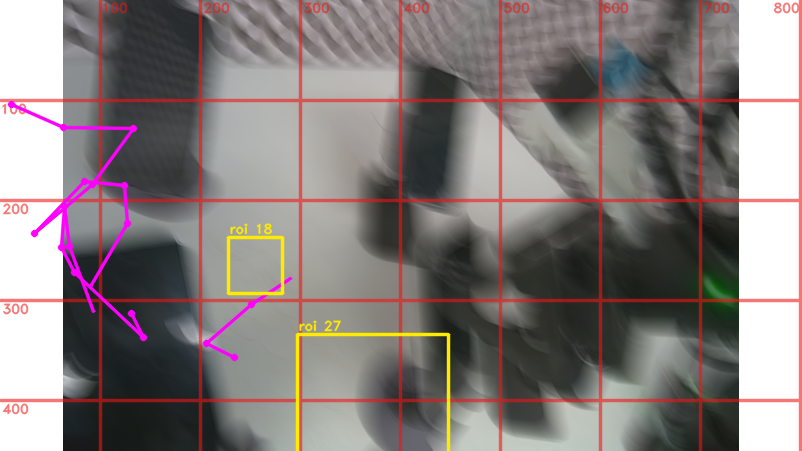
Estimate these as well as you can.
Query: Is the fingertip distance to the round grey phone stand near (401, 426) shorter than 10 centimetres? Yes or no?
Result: no
